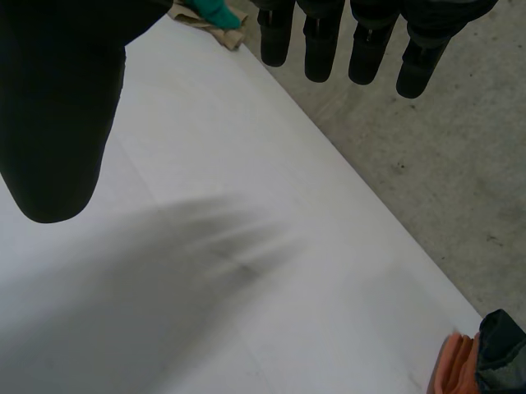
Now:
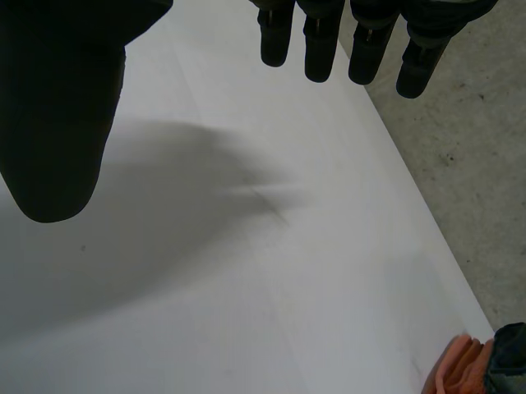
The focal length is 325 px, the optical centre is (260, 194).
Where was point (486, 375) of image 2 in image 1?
[477, 373]
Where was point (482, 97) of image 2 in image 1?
[413, 107]
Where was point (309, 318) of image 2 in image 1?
[295, 365]
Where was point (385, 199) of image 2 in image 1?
[349, 221]
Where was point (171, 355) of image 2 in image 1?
out of view
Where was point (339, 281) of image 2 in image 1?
[319, 317]
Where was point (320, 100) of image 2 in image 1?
[268, 142]
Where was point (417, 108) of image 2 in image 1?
[360, 127]
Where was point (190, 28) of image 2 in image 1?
[127, 110]
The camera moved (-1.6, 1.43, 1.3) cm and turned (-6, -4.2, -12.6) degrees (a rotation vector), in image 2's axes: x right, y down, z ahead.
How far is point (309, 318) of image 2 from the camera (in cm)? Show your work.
Match in image 1: (295, 365)
Lens distortion: small
Corrected for the turn = (295, 365) rotated by (6, 4.2, 12.6) degrees = (284, 331)
Parallax in x = 284 - 309 = -25 px
Pixels from centre = 284 - 260 = 24 px
Depth = (focal length * move right - pixels from centre * move ahead) / parallax = (325 * (-1.6) - 24 * 1.3) / (-25) = (-520 - 31.2) / (-25) = -551.2 / (-25) = 22.0 cm
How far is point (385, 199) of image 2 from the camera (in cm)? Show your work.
Match in image 1: (349, 221)
Lens distortion: small
Corrected for the turn = (349, 221) rotated by (6, 4.2, 12.6) degrees = (370, 209)
Parallax in x = 370 - 385 = -15 px
Pixels from centre = 370 - 260 = 110 px
Depth = (focal length * move right - pixels from centre * move ahead) / parallax = (325 * (-1.6) - 110 * 1.3) / (-15) = (-520 - 143) / (-15) = -663 / (-15) = 44.2 cm
